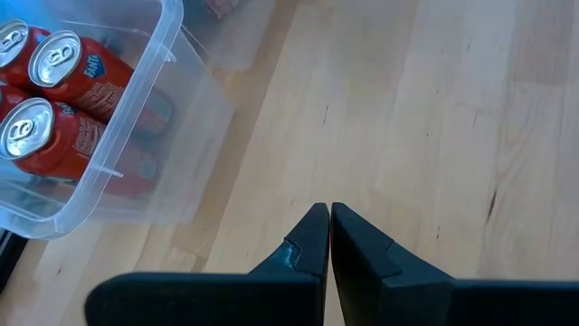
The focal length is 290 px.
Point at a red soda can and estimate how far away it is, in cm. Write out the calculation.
Position in the image: (23, 36)
Endpoints: (12, 84), (26, 23)
Size in pixels = √((26 − 12)² + (84 − 23)²) = 63 px
True size ≈ 5.7 cm
Distance from the camera = focal length × true size / size in pixels = 290 × 5.7 / 63 = 26.2 cm
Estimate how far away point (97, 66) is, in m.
0.261
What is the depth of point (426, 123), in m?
0.282
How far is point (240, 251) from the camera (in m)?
0.285
